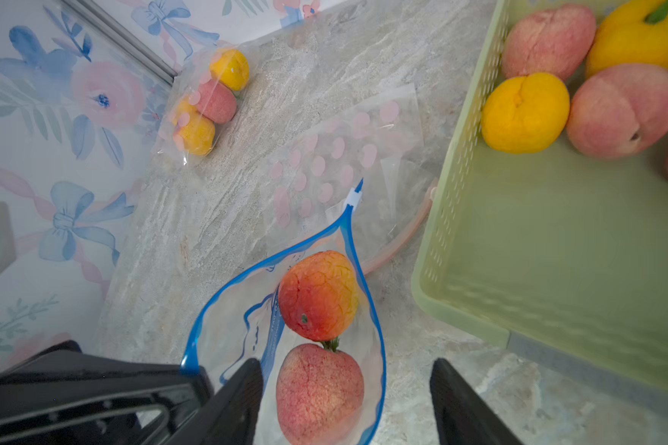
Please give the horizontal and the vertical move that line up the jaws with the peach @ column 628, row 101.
right by 21.1 centimeters, then up by 8.1 centimeters
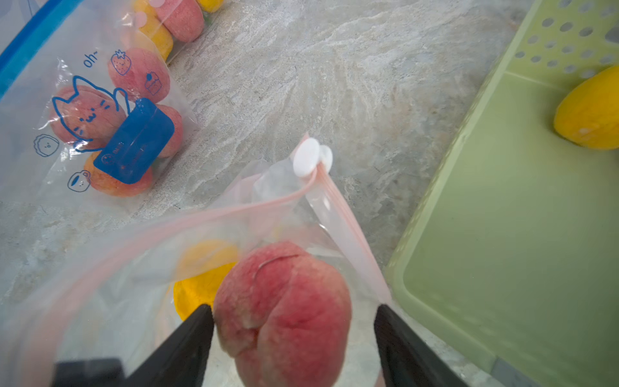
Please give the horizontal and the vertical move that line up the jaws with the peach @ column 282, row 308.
left by 0.6 centimeters, then up by 1.3 centimeters
